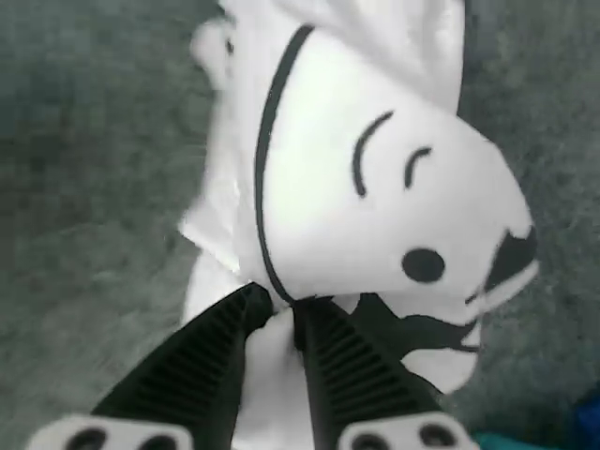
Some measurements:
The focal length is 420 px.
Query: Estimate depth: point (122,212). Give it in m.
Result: The depth is 0.174 metres.
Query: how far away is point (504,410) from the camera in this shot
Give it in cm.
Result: Looks like 20.9 centimetres.
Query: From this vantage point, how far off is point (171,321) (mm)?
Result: The depth is 188 millimetres.
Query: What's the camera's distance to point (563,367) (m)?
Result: Maybe 0.205 metres.
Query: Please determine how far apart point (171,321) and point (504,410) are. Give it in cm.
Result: The distance is about 16.6 centimetres.
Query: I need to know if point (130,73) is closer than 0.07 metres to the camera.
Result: No
